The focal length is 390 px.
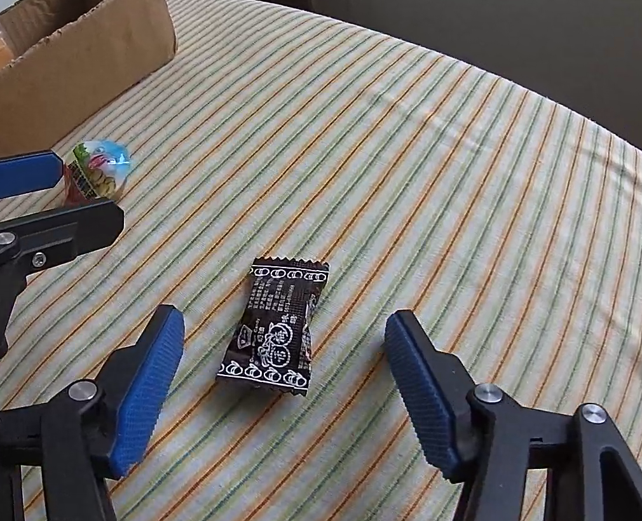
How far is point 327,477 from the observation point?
4.22 inches

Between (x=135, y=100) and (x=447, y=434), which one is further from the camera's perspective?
(x=135, y=100)

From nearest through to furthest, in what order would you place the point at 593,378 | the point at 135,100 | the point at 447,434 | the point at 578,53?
the point at 447,434 < the point at 593,378 < the point at 135,100 < the point at 578,53

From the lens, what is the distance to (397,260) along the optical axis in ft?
0.468

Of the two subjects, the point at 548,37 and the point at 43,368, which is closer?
the point at 43,368

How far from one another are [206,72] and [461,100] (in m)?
0.148

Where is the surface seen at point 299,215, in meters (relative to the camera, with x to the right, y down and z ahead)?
(-0.008, -0.018, 0.154)

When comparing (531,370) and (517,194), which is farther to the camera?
(517,194)

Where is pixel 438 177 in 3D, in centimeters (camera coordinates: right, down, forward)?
(5.1, -3.4, 16.1)

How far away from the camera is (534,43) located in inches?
17.80

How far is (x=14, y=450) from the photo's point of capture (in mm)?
56

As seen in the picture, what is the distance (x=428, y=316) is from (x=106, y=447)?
10.6cm

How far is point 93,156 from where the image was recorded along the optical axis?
0.152m

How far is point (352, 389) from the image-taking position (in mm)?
121

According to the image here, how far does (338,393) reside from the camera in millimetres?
121

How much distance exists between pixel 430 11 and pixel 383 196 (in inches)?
21.06

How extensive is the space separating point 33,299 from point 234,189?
0.340 ft

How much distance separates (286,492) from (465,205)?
125mm

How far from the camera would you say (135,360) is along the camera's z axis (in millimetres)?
85

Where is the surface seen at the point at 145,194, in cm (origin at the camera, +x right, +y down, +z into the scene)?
(-8.0, -2.9, 16.4)

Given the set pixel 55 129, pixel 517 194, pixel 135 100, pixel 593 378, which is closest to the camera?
pixel 593 378

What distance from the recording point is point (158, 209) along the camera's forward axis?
0.159m

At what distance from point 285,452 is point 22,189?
15.6cm
